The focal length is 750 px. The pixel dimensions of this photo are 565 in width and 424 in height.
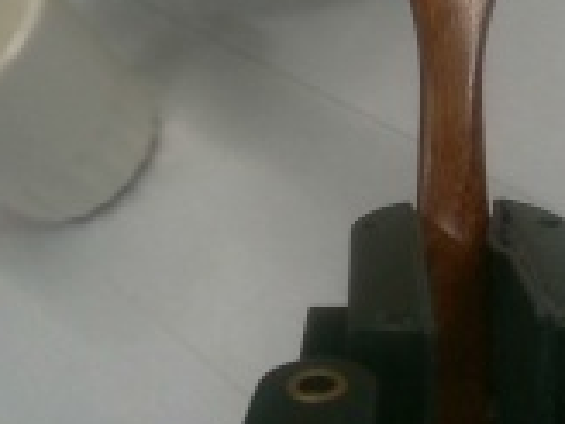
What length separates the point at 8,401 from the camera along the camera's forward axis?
0.248 meters

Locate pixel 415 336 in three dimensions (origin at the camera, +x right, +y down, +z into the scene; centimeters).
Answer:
(1.3, 1.2, 7.1)

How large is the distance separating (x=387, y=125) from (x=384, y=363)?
0.174 meters

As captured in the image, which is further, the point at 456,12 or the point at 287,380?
the point at 456,12

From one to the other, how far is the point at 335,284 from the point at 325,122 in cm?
5.8

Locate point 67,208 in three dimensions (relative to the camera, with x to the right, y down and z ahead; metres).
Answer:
(-0.069, -0.001, 0.259)

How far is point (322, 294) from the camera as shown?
22.1 cm

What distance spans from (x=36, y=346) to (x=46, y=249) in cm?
3.5

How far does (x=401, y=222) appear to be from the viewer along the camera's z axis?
96mm

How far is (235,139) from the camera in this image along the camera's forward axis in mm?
260

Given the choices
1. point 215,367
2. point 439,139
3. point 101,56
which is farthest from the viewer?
point 101,56

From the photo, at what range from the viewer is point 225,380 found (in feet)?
0.724

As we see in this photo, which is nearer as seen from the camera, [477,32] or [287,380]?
[287,380]

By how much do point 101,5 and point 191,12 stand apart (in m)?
0.046

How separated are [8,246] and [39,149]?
60 millimetres

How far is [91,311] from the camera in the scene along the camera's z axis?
25.1 centimetres

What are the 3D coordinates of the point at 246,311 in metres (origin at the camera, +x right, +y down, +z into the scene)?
(-0.010, 0.030, 0.228)

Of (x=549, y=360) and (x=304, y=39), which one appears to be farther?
(x=304, y=39)

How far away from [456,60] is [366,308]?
0.043 meters

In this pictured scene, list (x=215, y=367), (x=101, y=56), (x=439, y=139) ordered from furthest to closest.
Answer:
1. (x=101, y=56)
2. (x=215, y=367)
3. (x=439, y=139)

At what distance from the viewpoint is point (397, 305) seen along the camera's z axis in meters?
0.076

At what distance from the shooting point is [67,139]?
23.8 cm

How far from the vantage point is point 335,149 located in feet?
0.795
